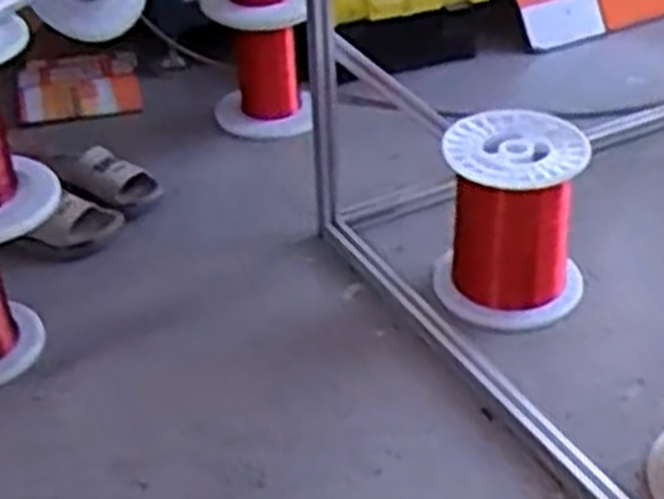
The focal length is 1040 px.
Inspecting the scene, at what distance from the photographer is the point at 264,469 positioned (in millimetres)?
1233

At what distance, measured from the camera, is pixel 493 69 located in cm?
211.7

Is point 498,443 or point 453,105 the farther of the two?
point 453,105

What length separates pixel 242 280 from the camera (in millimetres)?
1575

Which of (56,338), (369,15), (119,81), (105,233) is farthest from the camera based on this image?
(119,81)

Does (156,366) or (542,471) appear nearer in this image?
(542,471)

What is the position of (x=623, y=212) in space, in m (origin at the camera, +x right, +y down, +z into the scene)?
(0.451, -0.057, 1.587)

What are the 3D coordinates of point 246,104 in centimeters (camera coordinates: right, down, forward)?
(-16.2, -27.8, 199.0)

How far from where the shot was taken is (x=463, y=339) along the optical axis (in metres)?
1.424

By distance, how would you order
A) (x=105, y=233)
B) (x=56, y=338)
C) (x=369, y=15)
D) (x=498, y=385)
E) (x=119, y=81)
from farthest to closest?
(x=119, y=81), (x=369, y=15), (x=105, y=233), (x=56, y=338), (x=498, y=385)

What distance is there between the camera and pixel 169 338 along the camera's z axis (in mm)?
1488

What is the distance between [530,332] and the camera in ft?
4.671

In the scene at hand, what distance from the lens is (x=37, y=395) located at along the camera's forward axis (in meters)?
1.376

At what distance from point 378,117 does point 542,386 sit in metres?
0.732

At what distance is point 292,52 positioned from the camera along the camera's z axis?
1883 mm

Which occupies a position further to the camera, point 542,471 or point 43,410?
point 43,410

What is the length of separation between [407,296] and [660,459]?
439 millimetres

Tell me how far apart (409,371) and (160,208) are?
0.602m

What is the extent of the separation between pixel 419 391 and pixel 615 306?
1.076 feet

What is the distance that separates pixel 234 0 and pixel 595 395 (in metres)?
0.935

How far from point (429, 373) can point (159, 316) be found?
0.414m

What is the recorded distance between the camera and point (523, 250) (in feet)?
4.610

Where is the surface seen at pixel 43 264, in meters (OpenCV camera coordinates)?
(-0.432, 0.021, 1.595)
